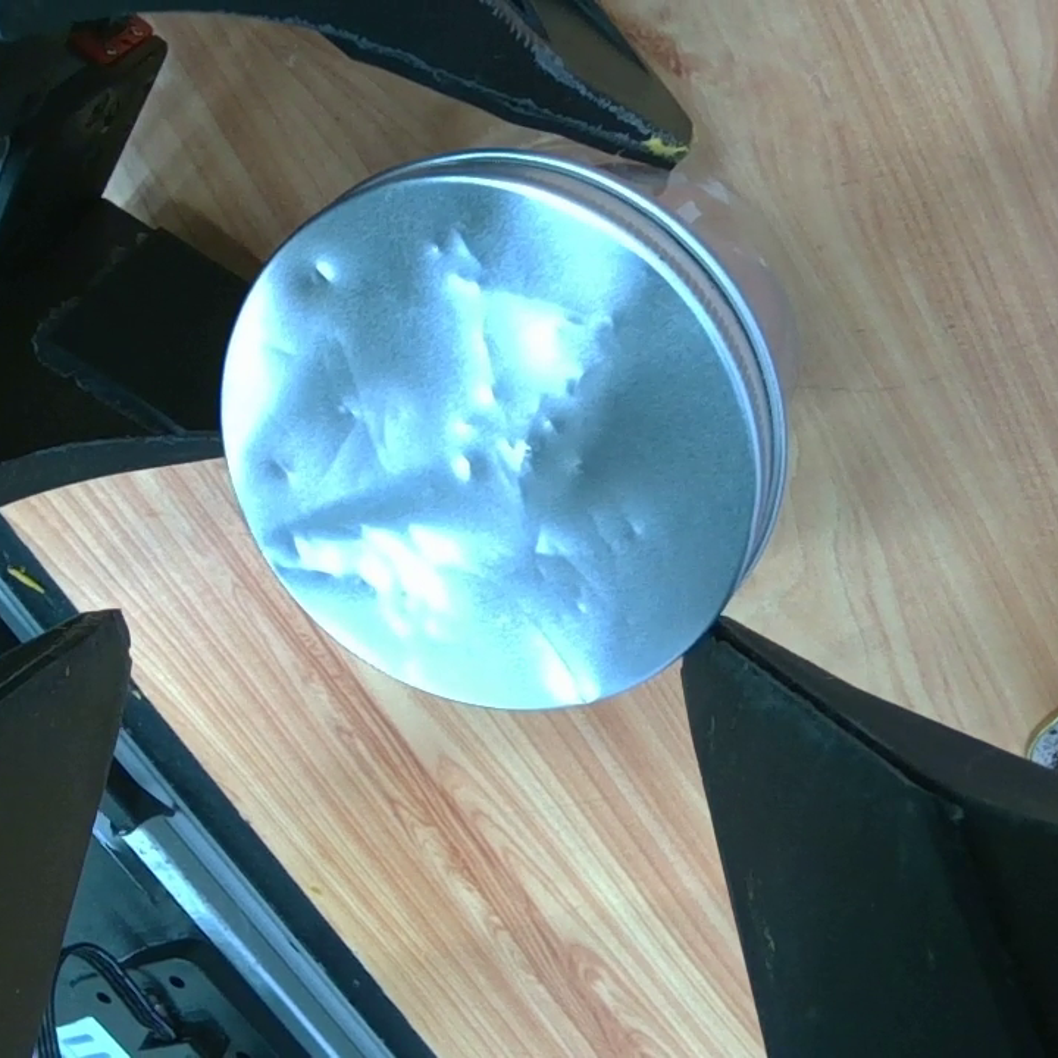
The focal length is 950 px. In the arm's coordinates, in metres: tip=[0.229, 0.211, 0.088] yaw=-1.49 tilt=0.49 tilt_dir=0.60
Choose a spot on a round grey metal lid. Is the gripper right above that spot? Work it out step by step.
Round grey metal lid: at (494, 445)
Where the gripper would land: (396, 634)
Offset right in the picture: about 0.015 m
Offset up in the picture: about 0.034 m
Picture right, in the arm's axes = (cos(yaw), sin(yaw)) = (cos(-1.49), sin(-1.49)) = (0.081, -0.997)
Picture up, in the arm's axes = (-sin(yaw), cos(yaw)) = (0.997, 0.081)
Move = offset right * picture right + offset up * picture up = 0.015 * (0.081, -0.997) + 0.034 * (0.997, 0.081) = (0.035, -0.012) m
Target = tip + move = (0.229, 0.211) + (0.035, -0.012) = (0.264, 0.199) m
Distance to move = sqrt(0.035^2 + (-0.012)^2) = 0.037 m
Lined up (within 0.02 m)? 0.037 >= 0.02, so no
